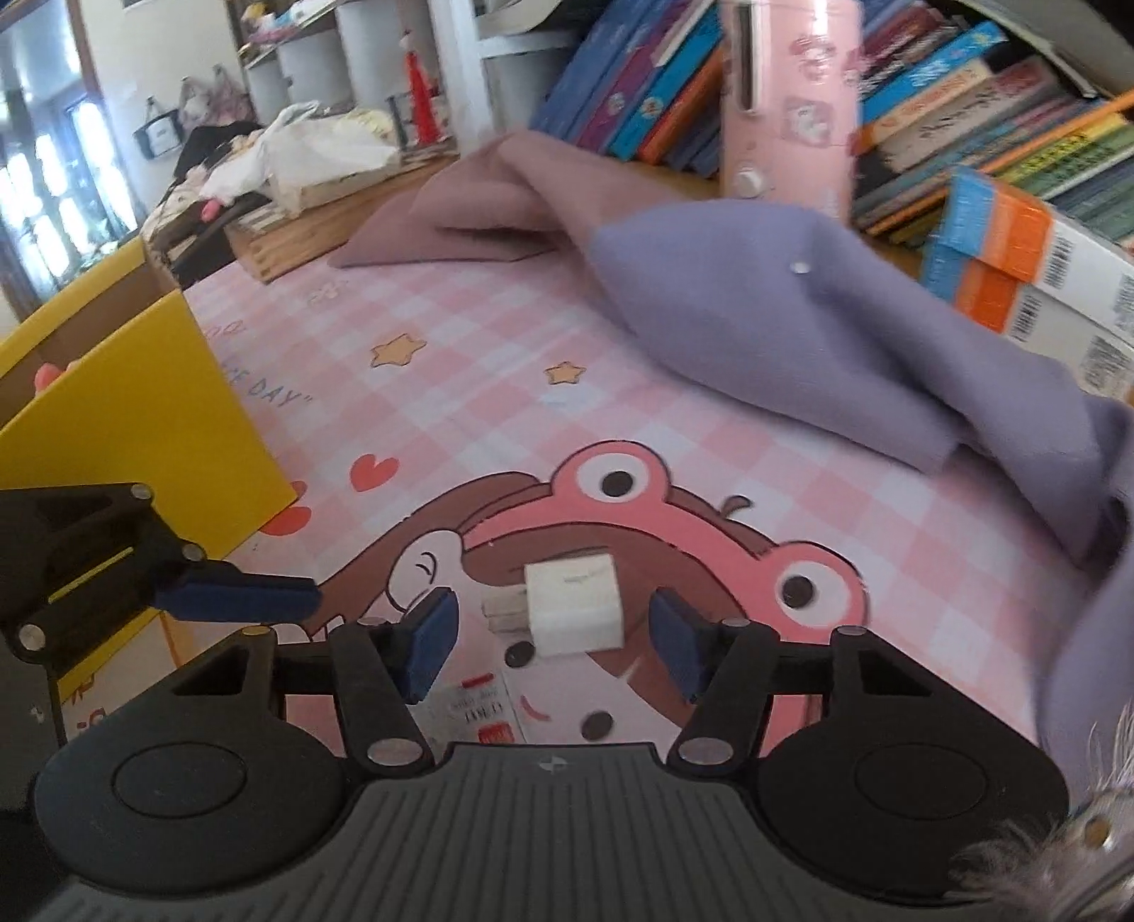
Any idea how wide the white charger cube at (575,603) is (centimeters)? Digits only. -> 3
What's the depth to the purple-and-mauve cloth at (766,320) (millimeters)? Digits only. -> 211
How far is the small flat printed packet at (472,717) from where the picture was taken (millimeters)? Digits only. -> 147
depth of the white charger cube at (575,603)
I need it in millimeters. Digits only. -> 157
